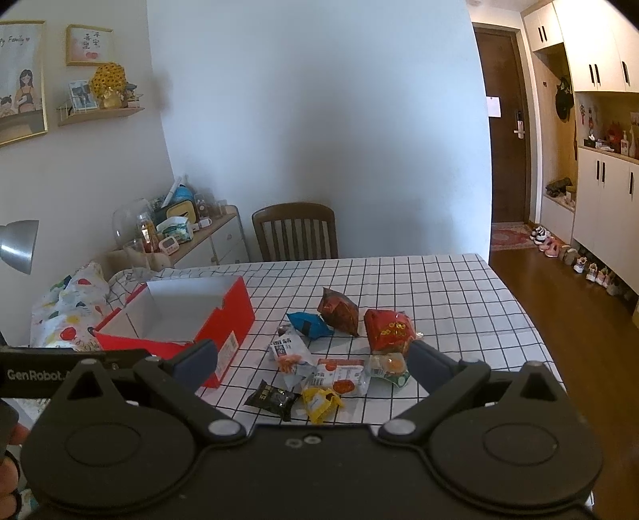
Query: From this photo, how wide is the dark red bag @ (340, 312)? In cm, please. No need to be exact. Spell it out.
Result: seven centimetres
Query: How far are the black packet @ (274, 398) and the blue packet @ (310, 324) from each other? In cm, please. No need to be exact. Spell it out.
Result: fifteen centimetres
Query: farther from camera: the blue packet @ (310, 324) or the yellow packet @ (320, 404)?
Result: the blue packet
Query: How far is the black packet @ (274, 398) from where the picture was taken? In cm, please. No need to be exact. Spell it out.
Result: thirty-eight centimetres
